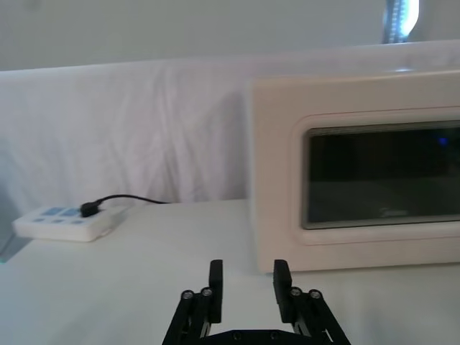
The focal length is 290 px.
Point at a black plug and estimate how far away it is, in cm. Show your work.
Position in the image: (90, 208)
Opposite edges: (80, 211), (98, 207)
Span in the image = sqrt((98 - 80)^2 + (211 - 207)^2) = 18 px
Real span: about 3.2 cm
Depth = focal length * real span / span in the image = 290 * 3.2 / 18 = 51.6 cm
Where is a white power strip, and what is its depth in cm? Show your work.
Position in the image: (48, 223)
Opposite edges: (13, 224), (118, 224)
Span in the image = 118 - 13 = 105 px
Real span: about 18.6 cm
Depth = focal length * real span / span in the image = 290 * 18.6 / 105 = 51.4 cm
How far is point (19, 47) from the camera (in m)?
0.793
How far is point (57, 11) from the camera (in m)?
0.768
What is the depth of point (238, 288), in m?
0.361
